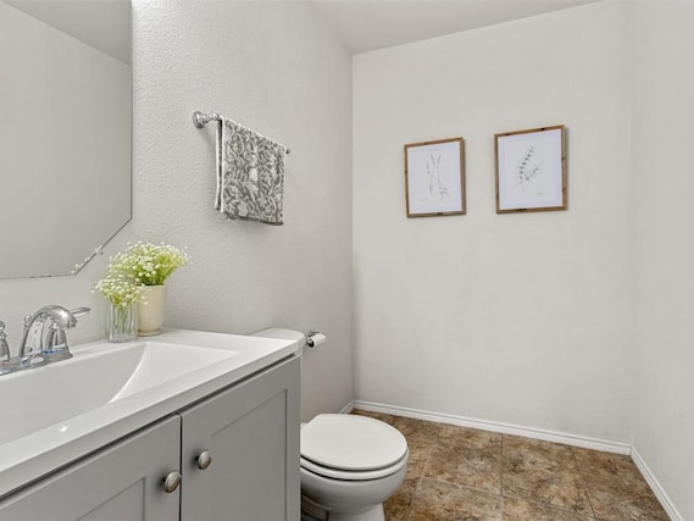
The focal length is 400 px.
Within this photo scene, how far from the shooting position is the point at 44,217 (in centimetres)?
97

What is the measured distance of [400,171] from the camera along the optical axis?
103 inches

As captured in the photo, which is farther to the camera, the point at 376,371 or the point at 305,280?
the point at 376,371

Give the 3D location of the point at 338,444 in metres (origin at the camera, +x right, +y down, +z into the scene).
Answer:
(-0.03, 0.66, 1.43)

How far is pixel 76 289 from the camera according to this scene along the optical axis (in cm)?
100

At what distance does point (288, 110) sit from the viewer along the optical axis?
196 centimetres

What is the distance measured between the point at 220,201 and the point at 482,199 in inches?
64.2

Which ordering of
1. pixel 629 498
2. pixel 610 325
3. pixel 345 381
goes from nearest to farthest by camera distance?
pixel 629 498
pixel 610 325
pixel 345 381

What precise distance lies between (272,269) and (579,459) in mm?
1876

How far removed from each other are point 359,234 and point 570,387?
5.09ft

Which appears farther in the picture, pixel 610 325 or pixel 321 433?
pixel 610 325

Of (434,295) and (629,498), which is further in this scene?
(434,295)

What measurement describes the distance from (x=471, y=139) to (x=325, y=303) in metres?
1.33

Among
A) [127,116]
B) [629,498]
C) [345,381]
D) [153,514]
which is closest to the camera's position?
[153,514]

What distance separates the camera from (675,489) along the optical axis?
1626 mm

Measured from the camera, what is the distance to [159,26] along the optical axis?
1255 mm

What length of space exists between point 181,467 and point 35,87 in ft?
3.08

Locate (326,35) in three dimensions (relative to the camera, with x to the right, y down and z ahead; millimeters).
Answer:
(-124, -1330, 2354)

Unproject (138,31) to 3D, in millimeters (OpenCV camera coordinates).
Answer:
(-631, -693, 1191)

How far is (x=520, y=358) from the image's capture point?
92.9 inches

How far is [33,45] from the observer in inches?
37.3

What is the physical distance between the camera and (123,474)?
0.58 m

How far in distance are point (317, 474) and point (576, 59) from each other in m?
2.47
